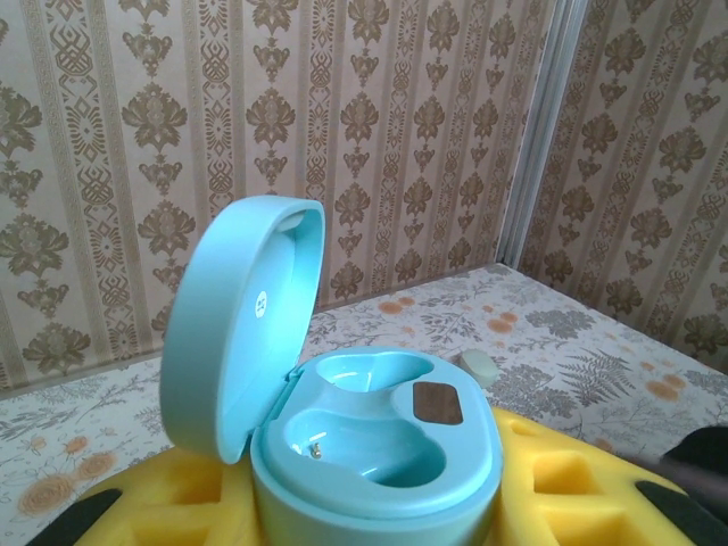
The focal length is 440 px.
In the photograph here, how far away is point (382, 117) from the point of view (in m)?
0.683

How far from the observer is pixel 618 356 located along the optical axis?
68.2 centimetres

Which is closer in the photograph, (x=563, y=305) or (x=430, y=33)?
(x=430, y=33)

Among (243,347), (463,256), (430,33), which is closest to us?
(243,347)

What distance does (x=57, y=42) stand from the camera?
1.402ft

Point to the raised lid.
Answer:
(245, 324)

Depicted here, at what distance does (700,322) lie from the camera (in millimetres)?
732

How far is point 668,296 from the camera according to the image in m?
0.765

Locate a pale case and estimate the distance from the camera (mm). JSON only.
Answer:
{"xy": [479, 364], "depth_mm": 591}

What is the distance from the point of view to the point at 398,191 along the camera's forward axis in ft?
2.511

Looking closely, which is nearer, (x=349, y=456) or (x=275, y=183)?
(x=349, y=456)

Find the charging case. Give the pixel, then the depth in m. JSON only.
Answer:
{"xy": [375, 455], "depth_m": 0.072}

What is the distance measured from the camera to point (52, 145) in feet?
1.498

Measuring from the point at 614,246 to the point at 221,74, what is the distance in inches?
28.69

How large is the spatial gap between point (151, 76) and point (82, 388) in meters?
0.365

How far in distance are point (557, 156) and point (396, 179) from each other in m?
0.368

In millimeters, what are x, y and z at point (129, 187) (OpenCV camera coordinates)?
(-280, -101, 515)

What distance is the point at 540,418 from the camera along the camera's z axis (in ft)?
1.781

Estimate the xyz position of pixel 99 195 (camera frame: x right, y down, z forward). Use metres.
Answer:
(-0.306, -0.090, 0.500)

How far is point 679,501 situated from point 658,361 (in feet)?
2.450
